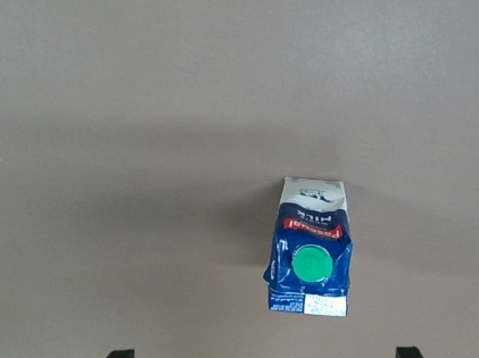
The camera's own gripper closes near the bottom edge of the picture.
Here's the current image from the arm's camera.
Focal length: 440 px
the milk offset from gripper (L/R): Right: 2.6 cm.
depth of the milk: 38.0 cm.
